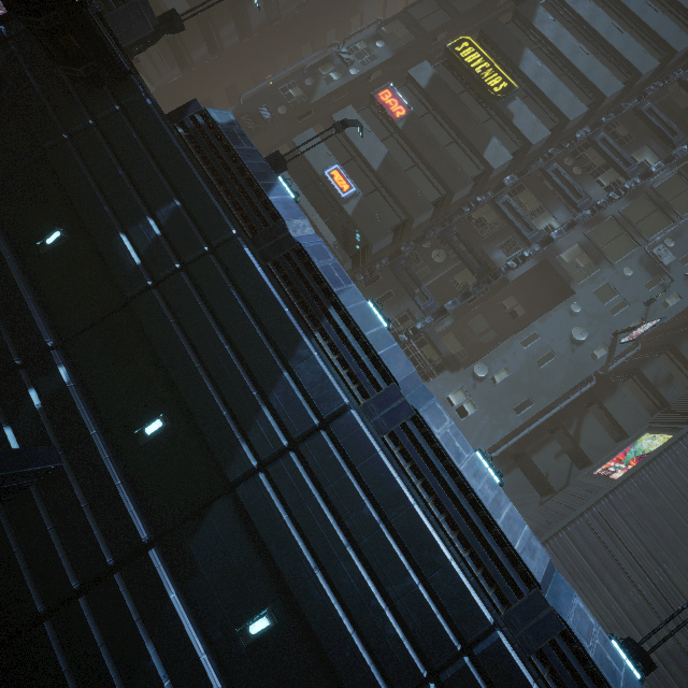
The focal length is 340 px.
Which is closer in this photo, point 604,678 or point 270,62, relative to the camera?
point 604,678

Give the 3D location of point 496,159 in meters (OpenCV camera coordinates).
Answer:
(9.35, -11.33, 21.14)

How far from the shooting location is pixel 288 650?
26.5 ft

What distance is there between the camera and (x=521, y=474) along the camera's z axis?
2167cm

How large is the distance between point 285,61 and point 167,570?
43735 millimetres

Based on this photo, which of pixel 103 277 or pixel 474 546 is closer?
pixel 474 546

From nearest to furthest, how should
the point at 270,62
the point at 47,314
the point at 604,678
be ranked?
the point at 604,678 < the point at 47,314 < the point at 270,62

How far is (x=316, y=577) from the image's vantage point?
8.17 meters

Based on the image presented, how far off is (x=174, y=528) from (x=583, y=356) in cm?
2347

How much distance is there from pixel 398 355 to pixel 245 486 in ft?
17.7

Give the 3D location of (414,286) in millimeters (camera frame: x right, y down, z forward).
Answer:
(4669, -3814, 22812)

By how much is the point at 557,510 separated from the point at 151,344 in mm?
22447

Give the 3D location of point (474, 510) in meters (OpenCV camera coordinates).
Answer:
(3.40, 4.32, 8.95)

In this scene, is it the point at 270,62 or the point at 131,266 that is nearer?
the point at 131,266

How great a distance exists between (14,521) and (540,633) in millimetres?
13161

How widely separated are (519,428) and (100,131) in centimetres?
2622

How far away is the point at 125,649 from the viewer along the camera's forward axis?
799cm

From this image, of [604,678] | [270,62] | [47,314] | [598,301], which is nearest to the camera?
[604,678]

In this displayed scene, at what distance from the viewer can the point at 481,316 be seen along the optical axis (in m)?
27.0

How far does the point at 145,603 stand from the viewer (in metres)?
8.17

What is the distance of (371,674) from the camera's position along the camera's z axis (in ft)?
25.4

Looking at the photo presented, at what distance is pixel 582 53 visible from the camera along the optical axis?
22516 millimetres

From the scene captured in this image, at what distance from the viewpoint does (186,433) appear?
360 inches
